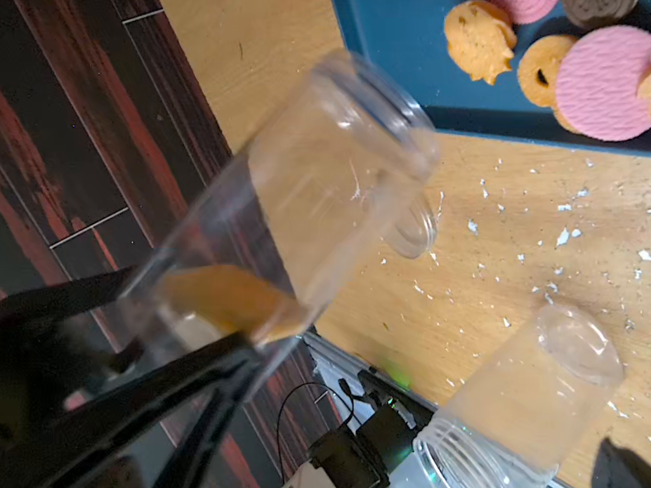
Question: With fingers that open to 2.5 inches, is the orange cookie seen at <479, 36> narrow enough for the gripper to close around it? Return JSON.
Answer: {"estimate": true}

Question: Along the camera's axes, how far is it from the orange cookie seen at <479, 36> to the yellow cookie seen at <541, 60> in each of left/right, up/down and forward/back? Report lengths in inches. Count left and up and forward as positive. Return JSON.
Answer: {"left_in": -1.0, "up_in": -0.6, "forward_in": -0.4}

